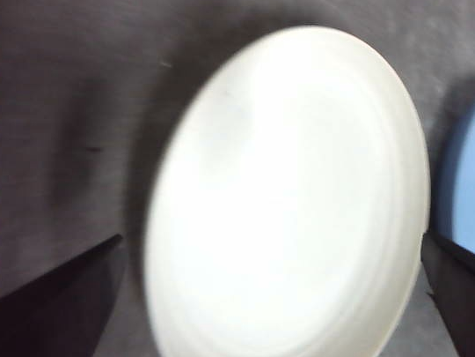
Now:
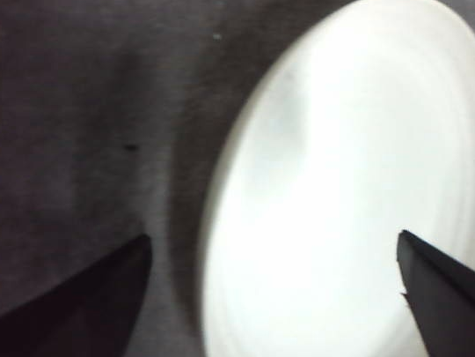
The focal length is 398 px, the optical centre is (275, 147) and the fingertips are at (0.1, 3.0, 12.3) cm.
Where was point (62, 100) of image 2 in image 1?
[38, 112]
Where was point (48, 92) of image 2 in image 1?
[28, 106]
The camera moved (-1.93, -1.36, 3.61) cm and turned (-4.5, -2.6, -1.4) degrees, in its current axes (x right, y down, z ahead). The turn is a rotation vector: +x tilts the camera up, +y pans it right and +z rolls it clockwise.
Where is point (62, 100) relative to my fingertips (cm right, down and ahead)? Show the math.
Match in image 1: (38, 112)
Lens distortion: small
Corrected for the turn = (38, 112) rotated by (4.5, 2.6, 1.4) degrees = (61, 76)
Shift in y = 76 - 100 = -24 px
Pixels from centre = 76 - 147 = -71 px
Depth = (focal length * move down - pixels from centre * move ahead) / shift = (398 * (-1.36) - (-71) * 3.61) / (-24) = (-541.28 - (-256.31)) / (-24) = -284.97 / (-24) = 11.9 cm
Right of the camera = (x - centre x) * depth / focal length = (62 - 275) * 11.9 / 398 = -6.4 cm
Down from the camera = (y - centre y) * depth / focal length = (100 - 147) * 11.9 / 398 = -1.4 cm
Offset = (right, down, depth) - fingertips = (-6.4, -1.4, 11.9) - (0.1, 3.0, 12.3) = (-6.5, -4.4, -0.4) cm
Between the fingers? no
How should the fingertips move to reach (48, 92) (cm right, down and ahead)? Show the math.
Match in image 1: (28, 106)
Lens distortion: small
Corrected for the turn = (28, 106) rotated by (4.5, 2.6, 1.4) degrees = (51, 70)
Shift in y = 70 - 92 = -22 px
Pixels from centre = 70 - 147 = -77 px
Depth = (focal length * move down - pixels from centre * move ahead) / shift = (398 * (-1.36) - (-77) * 3.61) / (-22) = (-541.28 - (-277.97)) / (-22) = -263.31 / (-22) = 12.0 cm
Right of the camera = (x - centre x) * depth / focal length = (48 - 275) * 12.0 / 398 = -6.8 cm
Down from the camera = (y - centre y) * depth / focal length = (92 - 147) * 12.0 / 398 = -1.7 cm
Offset = (right, down, depth) - fingertips = (-6.8, -1.7, 12.0) - (0.1, 3.0, 12.3) = (-6.9, -4.7, -0.3) cm
Between the fingers? no
